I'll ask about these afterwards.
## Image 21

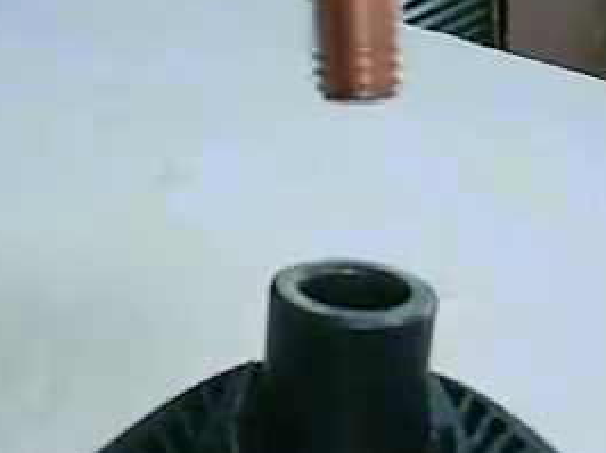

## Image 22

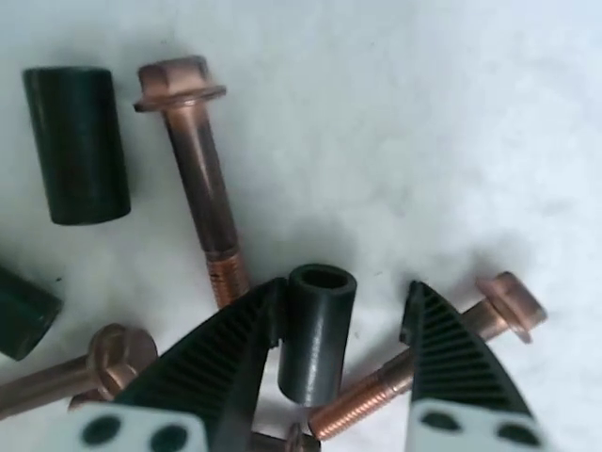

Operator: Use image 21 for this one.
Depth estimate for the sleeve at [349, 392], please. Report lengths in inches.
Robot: 4.6
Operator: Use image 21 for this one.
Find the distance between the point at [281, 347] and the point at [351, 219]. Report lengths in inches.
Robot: 11.3
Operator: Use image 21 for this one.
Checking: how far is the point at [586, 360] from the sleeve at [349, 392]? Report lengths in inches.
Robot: 8.9
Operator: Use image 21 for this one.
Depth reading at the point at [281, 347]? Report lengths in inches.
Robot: 4.7
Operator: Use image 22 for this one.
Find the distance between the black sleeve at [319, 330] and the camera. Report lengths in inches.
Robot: 4.8
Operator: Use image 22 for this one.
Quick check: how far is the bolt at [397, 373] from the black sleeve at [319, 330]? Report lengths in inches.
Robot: 1.2
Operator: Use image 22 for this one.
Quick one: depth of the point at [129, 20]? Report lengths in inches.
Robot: 4.3
